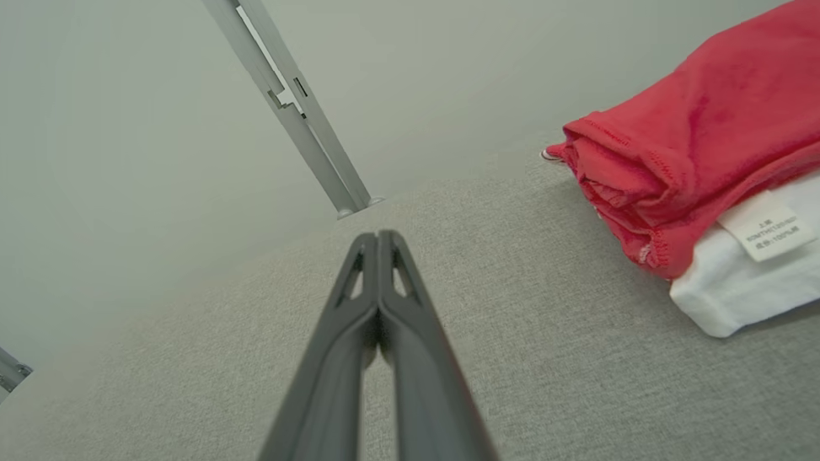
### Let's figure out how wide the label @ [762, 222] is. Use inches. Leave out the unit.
1.1

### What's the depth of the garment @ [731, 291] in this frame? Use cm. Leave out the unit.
18.4

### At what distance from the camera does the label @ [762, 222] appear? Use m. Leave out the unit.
0.185

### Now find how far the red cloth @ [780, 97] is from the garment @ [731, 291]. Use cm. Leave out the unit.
11.4

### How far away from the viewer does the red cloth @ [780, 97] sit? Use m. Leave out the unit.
0.211

